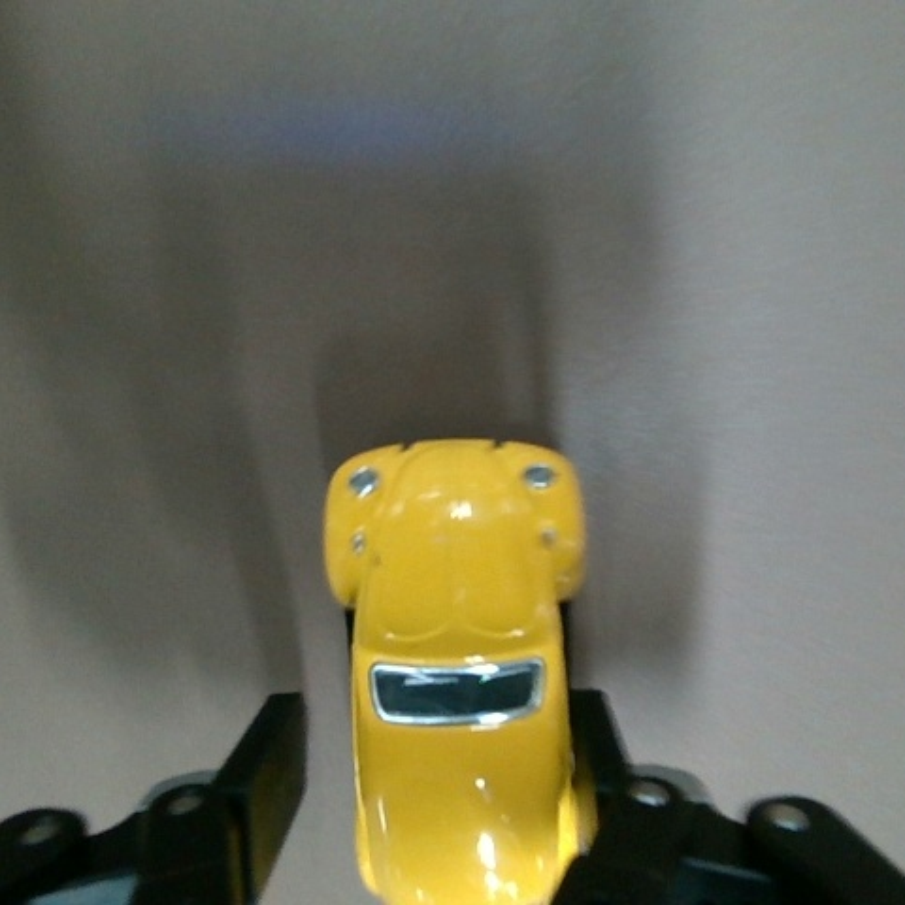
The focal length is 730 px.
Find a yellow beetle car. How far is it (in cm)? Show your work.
Pixel: (453, 536)
Edges: (352, 675), (563, 669)
Span in the image = √((563 − 352)² + (675 − 669)²) = 211 px
True span ≈ 3.5 cm
Depth = focal length × true span ÷ span in the image = 730 × 3.5 ÷ 211 = 12.1 cm
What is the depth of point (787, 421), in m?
0.14
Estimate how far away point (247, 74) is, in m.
0.13
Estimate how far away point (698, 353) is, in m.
0.14
